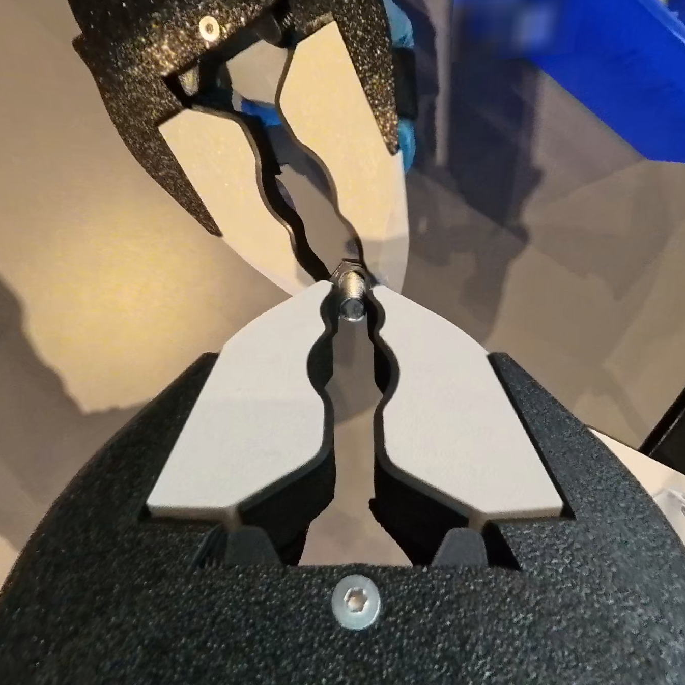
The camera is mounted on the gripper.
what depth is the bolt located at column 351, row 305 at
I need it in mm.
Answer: 135
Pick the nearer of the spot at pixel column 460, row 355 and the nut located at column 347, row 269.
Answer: spot at pixel column 460, row 355
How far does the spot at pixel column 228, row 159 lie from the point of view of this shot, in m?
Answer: 0.136
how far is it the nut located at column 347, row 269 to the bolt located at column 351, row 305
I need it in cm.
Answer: 2.6
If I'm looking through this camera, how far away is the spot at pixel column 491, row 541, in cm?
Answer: 6.2
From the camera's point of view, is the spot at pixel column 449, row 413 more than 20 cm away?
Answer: no
